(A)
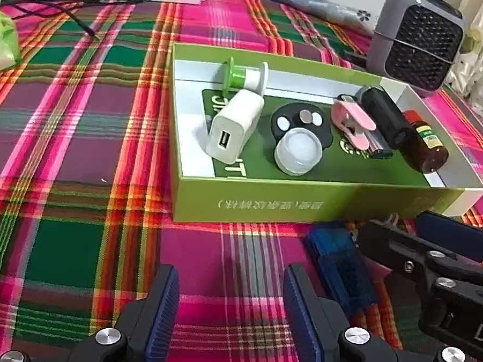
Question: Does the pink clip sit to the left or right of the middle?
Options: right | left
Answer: right

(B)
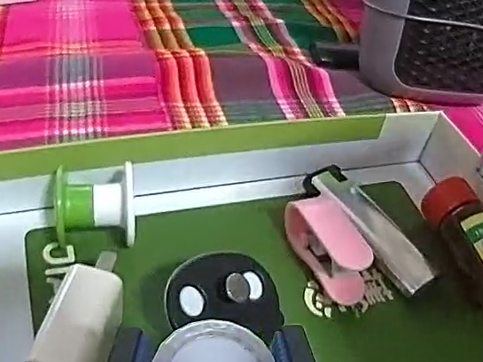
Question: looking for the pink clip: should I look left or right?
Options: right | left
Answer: right

